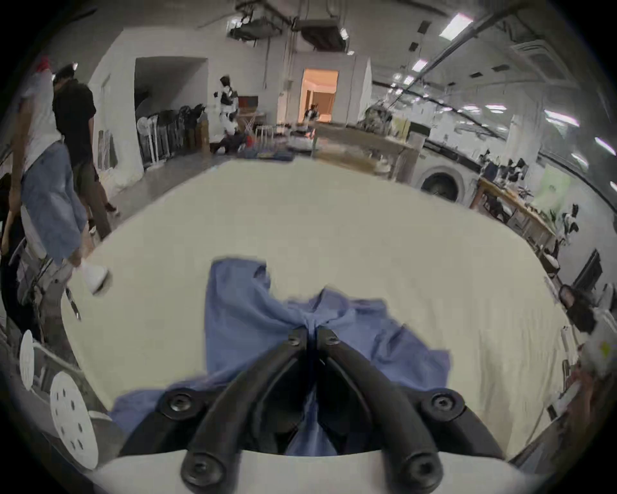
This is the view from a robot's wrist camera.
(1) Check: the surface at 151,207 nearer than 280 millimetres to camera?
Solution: No
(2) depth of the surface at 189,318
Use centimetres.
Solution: 23.2 centimetres
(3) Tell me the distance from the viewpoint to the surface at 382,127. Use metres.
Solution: 1.254 metres
